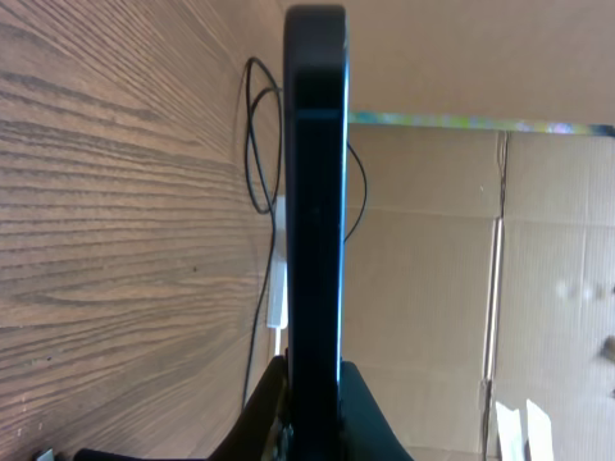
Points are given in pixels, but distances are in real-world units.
<question>Please determine how far apart the spot at (276, 213) and the spot at (414, 227) are.</question>
<answer>~0.491 m</answer>
<question>The spot at (246, 155) or the spot at (414, 227): which one is nearer the camera?</question>
<answer>the spot at (246, 155)</answer>
<question>So how far is the spot at (65, 187) from the spot at (365, 336)?</question>
<answer>~0.884 m</answer>
<question>Which is nearest the camera out of the spot at (276, 213) and the spot at (65, 187)?</question>
<answer>the spot at (65, 187)</answer>
<question>What's the z-distance of the spot at (365, 336) from the camera?</question>
<answer>~1.012 m</answer>
<question>I want to know how far the spot at (65, 122) is from the spot at (614, 55).</question>
<answer>~0.771 m</answer>
<question>What's farther from the viewpoint: the spot at (65, 122) or the spot at (614, 55)?</question>
<answer>the spot at (614, 55)</answer>
